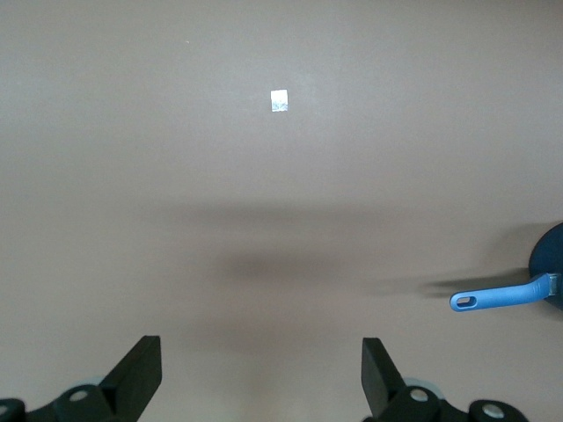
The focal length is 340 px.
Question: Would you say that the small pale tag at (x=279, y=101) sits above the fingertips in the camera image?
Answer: Yes

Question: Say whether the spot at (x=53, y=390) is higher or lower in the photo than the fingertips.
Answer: Lower

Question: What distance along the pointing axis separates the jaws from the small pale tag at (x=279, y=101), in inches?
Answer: Approx. 14.8 inches

